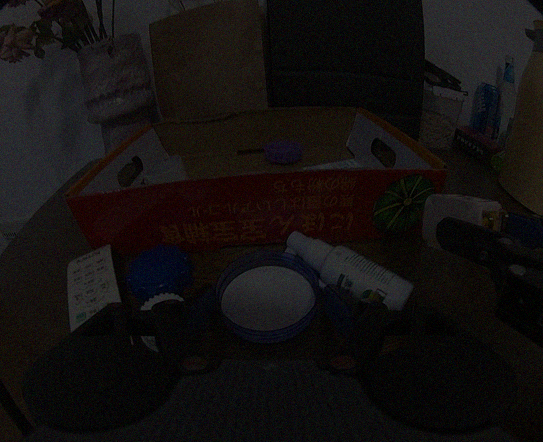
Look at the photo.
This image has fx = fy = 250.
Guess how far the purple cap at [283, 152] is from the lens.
Its depth is about 32.7 cm.
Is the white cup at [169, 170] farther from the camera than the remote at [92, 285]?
Yes.
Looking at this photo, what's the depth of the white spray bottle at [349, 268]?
15.5 cm.
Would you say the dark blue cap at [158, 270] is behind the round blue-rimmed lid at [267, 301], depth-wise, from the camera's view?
Yes.
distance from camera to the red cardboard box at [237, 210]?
Close to 18.3 cm.
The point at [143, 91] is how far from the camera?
I'd estimate 35.7 cm.
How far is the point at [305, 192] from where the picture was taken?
It's about 17.6 cm away.
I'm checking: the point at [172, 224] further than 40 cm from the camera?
No.
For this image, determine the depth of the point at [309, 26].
About 28.4 cm from the camera.
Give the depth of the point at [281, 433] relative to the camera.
About 3.7 cm from the camera.
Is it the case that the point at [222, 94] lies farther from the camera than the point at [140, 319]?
Yes.
